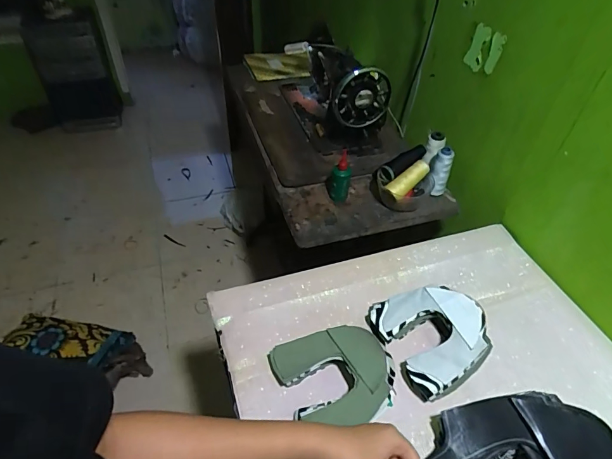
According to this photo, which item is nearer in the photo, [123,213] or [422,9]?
[422,9]

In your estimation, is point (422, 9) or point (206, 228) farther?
point (206, 228)

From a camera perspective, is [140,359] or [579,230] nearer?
[579,230]

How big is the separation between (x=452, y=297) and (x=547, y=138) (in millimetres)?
334

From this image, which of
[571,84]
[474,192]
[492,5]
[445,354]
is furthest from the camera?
[474,192]

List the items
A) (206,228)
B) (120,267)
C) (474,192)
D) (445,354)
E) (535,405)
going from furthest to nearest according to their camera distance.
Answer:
1. (206,228)
2. (120,267)
3. (474,192)
4. (445,354)
5. (535,405)

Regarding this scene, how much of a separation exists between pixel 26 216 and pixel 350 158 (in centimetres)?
162.5

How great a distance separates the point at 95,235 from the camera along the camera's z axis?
175.2 cm

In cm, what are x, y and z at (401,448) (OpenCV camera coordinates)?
(9.8, 22.4, 40.8)

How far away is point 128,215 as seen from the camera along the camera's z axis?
186.8 centimetres

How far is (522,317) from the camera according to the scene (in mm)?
691

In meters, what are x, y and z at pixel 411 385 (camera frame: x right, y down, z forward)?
(0.156, 0.230, 0.590)

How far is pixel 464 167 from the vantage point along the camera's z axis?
0.958 metres

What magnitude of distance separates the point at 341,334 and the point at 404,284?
0.191 metres

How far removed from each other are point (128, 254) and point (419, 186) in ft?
4.271

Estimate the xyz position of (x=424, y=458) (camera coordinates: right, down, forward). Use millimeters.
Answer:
(158, 306, 533)

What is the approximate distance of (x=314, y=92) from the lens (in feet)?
3.989

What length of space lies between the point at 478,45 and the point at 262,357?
721 mm

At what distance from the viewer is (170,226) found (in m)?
1.890

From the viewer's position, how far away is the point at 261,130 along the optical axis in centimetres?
106.5

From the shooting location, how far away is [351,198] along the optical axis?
928 mm

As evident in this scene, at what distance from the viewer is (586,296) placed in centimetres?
68.2

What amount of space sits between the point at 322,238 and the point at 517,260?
1.236 ft
